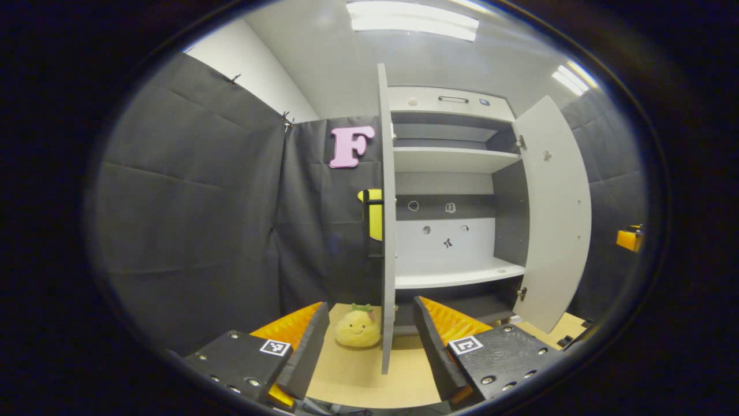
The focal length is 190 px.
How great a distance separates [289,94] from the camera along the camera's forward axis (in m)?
1.410

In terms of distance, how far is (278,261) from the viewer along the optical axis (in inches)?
42.90

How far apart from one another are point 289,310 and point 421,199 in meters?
1.215

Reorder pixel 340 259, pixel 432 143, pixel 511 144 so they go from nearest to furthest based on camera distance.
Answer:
pixel 511 144 → pixel 432 143 → pixel 340 259

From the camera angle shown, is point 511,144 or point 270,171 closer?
point 511,144

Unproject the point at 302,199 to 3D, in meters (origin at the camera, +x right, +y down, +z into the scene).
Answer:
(-0.410, -0.086, 1.108)

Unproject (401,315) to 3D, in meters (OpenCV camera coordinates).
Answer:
(0.113, 0.399, 0.526)

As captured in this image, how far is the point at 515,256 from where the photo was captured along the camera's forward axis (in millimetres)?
482

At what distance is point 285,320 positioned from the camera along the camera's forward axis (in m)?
0.086

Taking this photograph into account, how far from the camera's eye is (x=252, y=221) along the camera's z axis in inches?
36.87

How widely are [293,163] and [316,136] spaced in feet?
0.848

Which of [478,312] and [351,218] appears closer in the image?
[478,312]

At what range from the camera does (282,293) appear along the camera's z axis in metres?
1.070

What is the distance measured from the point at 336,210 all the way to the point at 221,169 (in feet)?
2.366

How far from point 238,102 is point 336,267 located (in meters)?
1.323

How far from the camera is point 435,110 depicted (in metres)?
0.421

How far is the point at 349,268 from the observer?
105.8cm

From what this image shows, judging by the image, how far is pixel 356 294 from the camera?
104.4 cm

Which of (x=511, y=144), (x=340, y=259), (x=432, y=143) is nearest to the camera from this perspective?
(x=511, y=144)

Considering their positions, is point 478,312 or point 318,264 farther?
point 318,264

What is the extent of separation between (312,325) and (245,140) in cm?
117.8

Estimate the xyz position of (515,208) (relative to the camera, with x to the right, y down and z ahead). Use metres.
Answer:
(0.517, -0.009, 0.498)

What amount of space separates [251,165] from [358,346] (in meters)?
1.203
